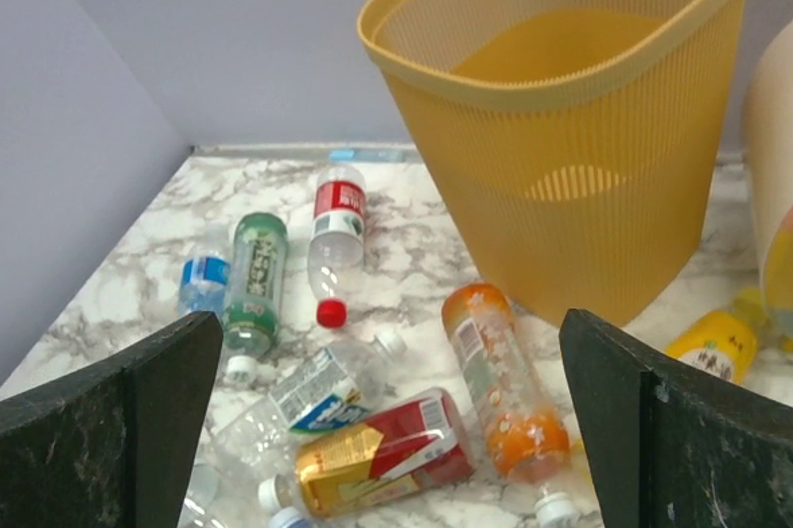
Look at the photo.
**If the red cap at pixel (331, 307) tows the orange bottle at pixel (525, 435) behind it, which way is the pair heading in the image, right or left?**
Left.

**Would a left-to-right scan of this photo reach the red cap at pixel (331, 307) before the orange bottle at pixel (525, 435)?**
Yes.

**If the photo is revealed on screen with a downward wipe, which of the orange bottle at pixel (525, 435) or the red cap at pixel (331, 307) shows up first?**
The red cap.

